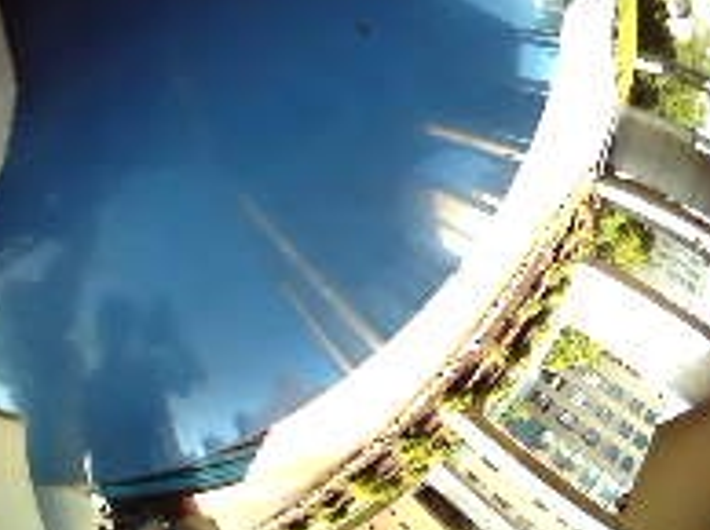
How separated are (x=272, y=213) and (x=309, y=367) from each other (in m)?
0.147

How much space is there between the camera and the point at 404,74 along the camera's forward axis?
12.6cm

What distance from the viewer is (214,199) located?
0.334 feet

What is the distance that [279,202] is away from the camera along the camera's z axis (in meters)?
0.123

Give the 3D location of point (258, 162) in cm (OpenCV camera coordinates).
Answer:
(-4.1, -4.2, 10.5)

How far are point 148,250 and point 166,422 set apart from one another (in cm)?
14.1

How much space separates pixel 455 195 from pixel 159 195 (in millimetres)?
219

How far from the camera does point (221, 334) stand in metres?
0.144

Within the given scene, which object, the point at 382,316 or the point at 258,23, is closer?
the point at 258,23

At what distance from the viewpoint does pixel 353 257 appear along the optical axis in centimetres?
18.1

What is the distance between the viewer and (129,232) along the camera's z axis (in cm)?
8.5

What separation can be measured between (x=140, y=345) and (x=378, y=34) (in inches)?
7.72

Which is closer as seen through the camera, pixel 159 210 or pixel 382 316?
pixel 159 210

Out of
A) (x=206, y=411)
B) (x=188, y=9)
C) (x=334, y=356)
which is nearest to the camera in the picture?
(x=188, y=9)

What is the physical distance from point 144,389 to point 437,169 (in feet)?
0.793

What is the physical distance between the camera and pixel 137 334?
0.109 m

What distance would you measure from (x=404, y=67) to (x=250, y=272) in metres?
0.137

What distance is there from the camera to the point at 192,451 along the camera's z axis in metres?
0.193

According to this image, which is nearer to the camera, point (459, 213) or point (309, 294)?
point (309, 294)

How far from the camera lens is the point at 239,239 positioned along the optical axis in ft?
0.394

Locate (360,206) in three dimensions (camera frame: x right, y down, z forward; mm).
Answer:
(4, -34, 160)

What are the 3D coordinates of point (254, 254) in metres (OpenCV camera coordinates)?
(-0.049, -0.004, 0.130)

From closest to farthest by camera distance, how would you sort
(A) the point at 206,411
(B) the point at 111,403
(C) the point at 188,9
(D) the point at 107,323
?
(C) the point at 188,9, (D) the point at 107,323, (B) the point at 111,403, (A) the point at 206,411
